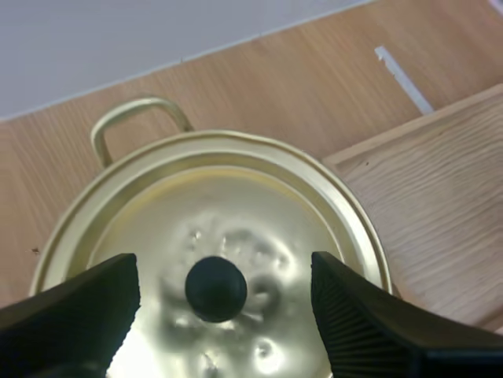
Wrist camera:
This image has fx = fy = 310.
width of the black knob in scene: 0.025 m
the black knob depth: 0.123 m
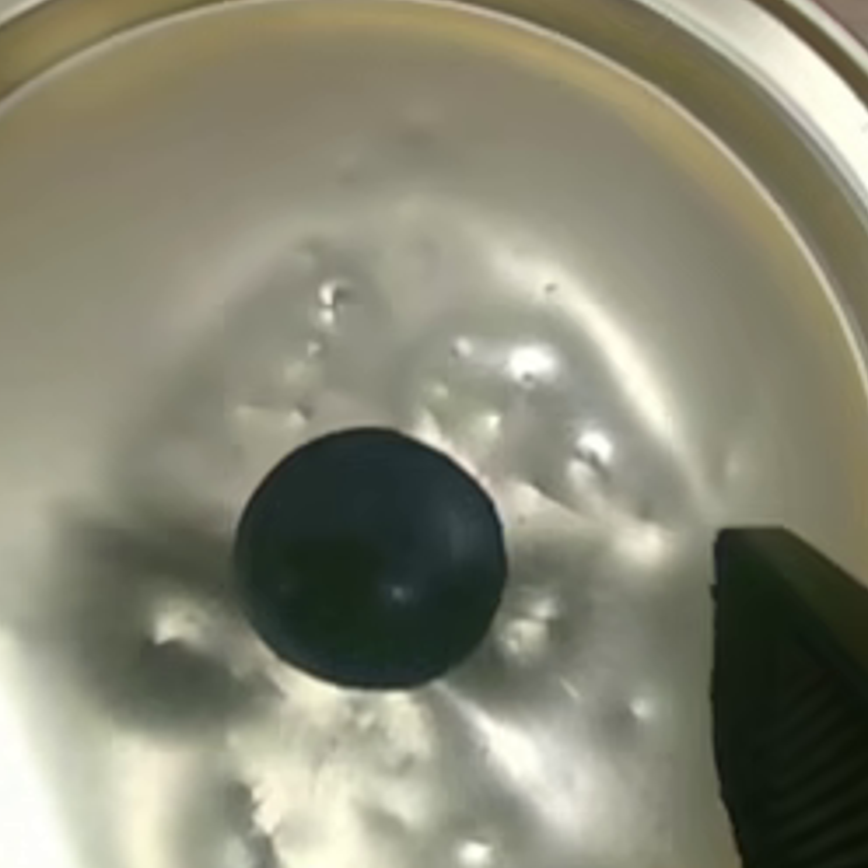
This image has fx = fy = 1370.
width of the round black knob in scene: 0.029 m
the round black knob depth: 0.138 m
